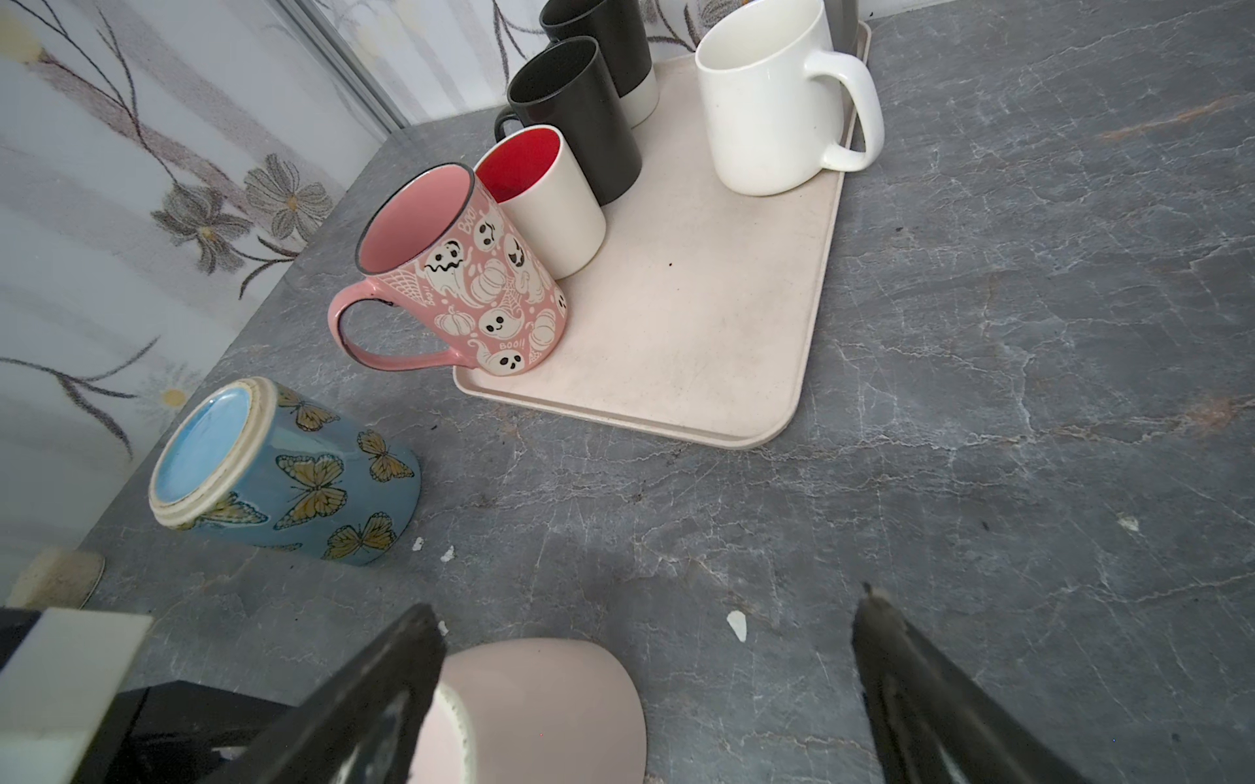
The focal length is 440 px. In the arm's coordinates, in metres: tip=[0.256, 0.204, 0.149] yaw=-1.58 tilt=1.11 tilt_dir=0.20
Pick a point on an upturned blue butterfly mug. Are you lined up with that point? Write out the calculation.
Upturned blue butterfly mug: pixel (293, 475)
Going straight down, the gripper lands at: (760, 664)
Gap right in the image ≈ -0.230 m
Gap up in the image ≈ 0.087 m
Image right, in the arm's axes = (cos(yaw), sin(yaw)) = (cos(-1.58), sin(-1.58)) = (-0.009, -1.000)
Image up, in the arm's axes = (-sin(yaw), cos(yaw)) = (1.000, -0.009)
Move = gap right * image right + gap up * image up = -0.230 * (-0.009, -1.000) + 0.087 * (1.000, -0.009) = (0.089, 0.229) m
Goal = tip + move = (0.256, 0.204) + (0.089, 0.229) = (0.345, 0.433) m
Length of the move = sqrt(0.089^2 + 0.229^2) = 0.246 m
Lined up (within 0.02 m)? 0.246 >= 0.02, so no
